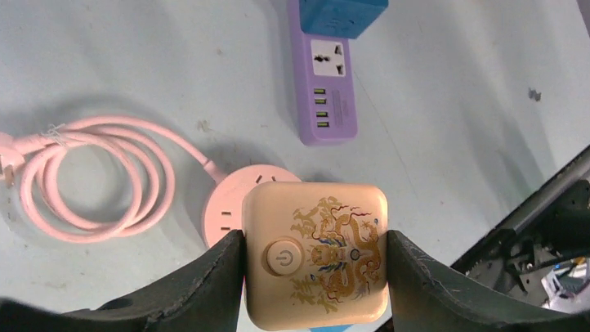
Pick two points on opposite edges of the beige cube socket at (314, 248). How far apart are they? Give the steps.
Actual size ≈ 5.4 cm
Endpoints: (314, 183), (316, 327)
Apparent size = √((316 - 314)² + (327 - 183)²) = 144 px
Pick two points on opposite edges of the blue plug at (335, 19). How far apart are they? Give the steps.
Actual size ≈ 6.5 cm
Endpoints: (301, 19), (374, 19)
Apparent size = 374 - 301 = 73 px
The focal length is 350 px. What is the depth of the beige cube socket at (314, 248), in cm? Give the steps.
Depth = focal length × actual size / apparent size = 350 × 5.4 / 144 = 13.1 cm
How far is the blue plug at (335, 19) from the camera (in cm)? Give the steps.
Depth = focal length × actual size / apparent size = 350 × 6.5 / 73 = 31.2 cm
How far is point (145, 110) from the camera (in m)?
0.30
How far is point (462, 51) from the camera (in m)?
0.44
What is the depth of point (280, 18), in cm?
34.8
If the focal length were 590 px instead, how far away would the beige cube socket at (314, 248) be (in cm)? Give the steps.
Depth = focal length × actual size / apparent size = 590 × 5.4 / 144 = 22.1 cm
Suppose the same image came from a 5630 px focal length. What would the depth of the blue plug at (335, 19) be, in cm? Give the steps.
Depth = focal length × actual size / apparent size = 5630 × 6.5 / 73 = 501.3 cm
